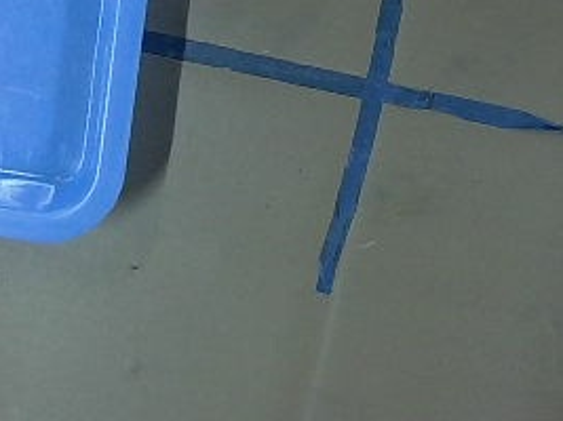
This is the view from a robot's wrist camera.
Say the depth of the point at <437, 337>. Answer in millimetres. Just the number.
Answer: 484
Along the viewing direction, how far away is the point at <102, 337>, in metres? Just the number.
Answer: 0.492
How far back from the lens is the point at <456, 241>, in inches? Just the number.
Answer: 18.6
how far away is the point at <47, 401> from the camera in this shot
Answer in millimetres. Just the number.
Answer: 502
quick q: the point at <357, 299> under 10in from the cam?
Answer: No
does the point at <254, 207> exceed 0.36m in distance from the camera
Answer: Yes
